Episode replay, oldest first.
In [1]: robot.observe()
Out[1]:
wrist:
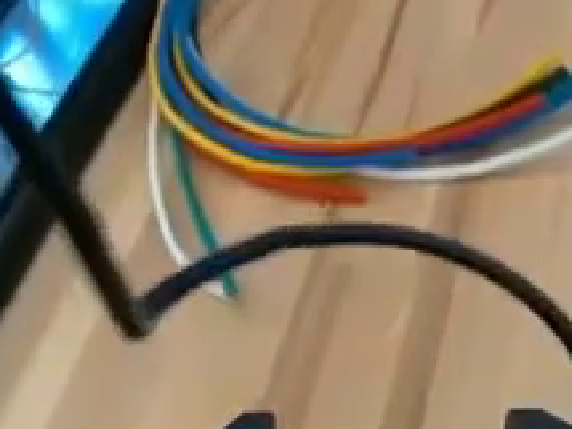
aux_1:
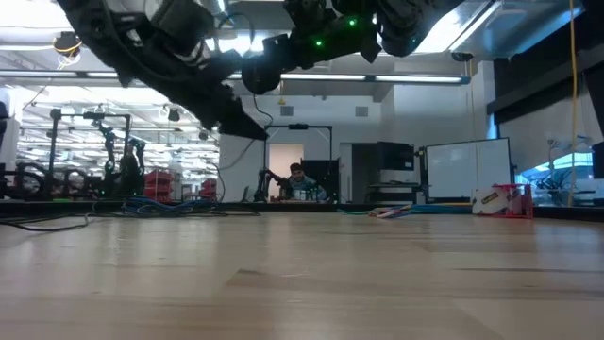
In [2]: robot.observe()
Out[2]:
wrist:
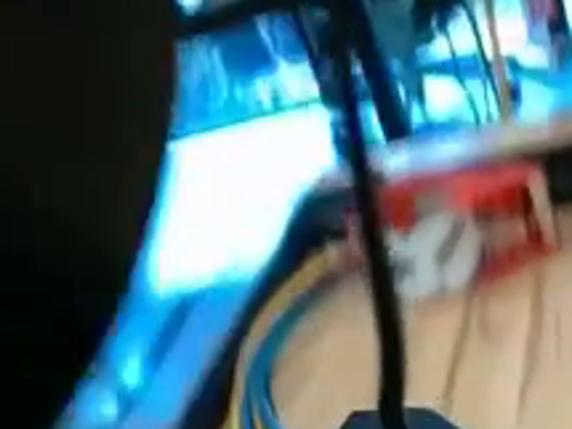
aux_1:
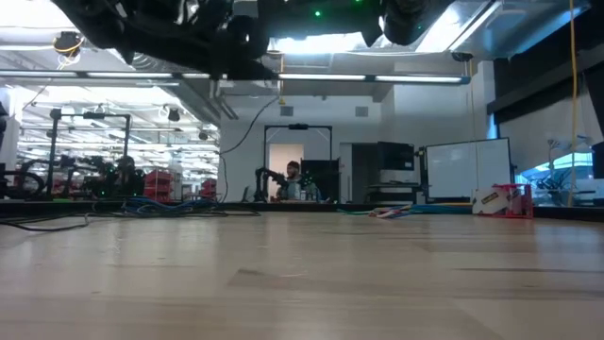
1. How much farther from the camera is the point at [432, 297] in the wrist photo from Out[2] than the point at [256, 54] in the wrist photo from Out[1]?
13 cm.
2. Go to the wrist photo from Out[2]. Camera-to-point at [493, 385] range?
47 cm.
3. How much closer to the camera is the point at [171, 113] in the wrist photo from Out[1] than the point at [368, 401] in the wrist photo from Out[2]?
9 cm.
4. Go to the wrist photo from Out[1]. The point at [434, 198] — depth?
32 cm.
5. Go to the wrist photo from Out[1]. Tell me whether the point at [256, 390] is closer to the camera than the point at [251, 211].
Yes.
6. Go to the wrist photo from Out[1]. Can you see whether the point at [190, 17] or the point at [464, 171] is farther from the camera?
The point at [190, 17].
